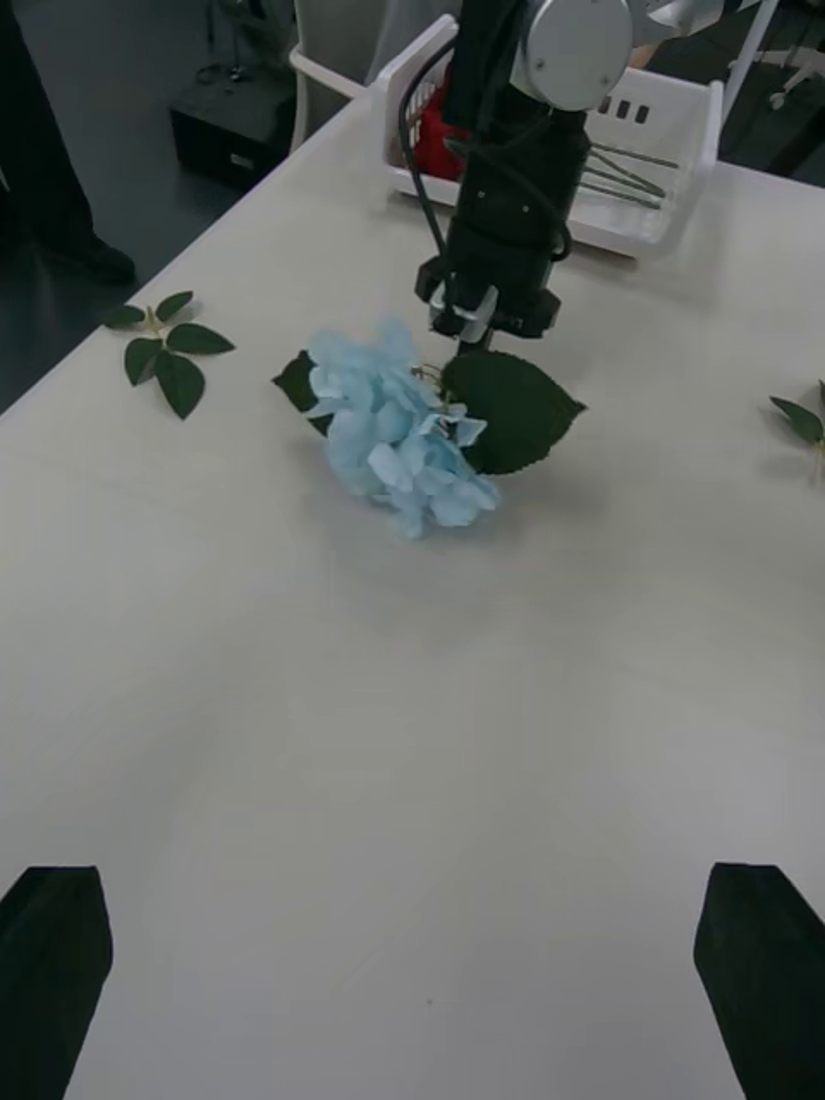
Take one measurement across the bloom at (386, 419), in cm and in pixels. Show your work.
Actual size ≈ 16.4 cm
Opposite edges: (318, 338), (471, 521)
Apparent size = √((471 − 318)² + (521 − 338)²) = 239 px
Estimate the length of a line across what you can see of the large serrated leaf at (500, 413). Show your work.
Actual size ≈ 8.7 cm
Opposite edges: (446, 369), (547, 451)
Apparent size = √((547 − 446)² + (451 − 369)²) = 130 px
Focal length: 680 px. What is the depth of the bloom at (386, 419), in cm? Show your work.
Distance from the camera = focal length × actual size / apparent size = 680 × 16.4 / 239 = 46.7 cm
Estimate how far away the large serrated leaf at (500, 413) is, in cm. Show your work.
Distance from the camera = focal length × actual size / apparent size = 680 × 8.7 / 130 = 45.5 cm
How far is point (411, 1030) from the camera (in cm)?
32.3
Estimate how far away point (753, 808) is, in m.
0.405
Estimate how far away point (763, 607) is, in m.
0.497
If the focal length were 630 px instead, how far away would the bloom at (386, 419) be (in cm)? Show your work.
Distance from the camera = focal length × actual size / apparent size = 630 × 16.4 / 239 = 43.2 cm
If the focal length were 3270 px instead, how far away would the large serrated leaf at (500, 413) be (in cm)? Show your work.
Distance from the camera = focal length × actual size / apparent size = 3270 × 8.7 / 130 = 218.8 cm
